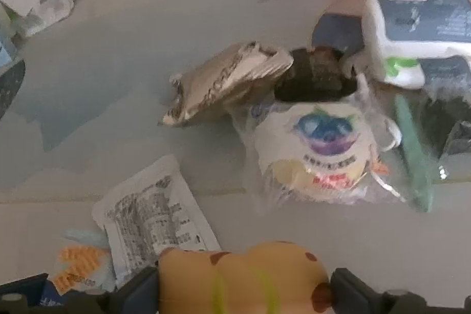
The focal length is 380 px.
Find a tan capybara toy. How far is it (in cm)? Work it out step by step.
Position in the image: (243, 306)
Edge pixels: (159, 305), (330, 295)
Size in the image = sqrt((330 - 159)^2 + (305 - 295)^2) = 171 px
True size ≈ 6.0 cm
Distance from the camera = focal length * true size / size in the image = 380 * 6.0 / 171 = 13.3 cm
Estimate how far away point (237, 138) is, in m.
0.27
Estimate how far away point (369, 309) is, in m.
0.10
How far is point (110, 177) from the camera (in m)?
0.28
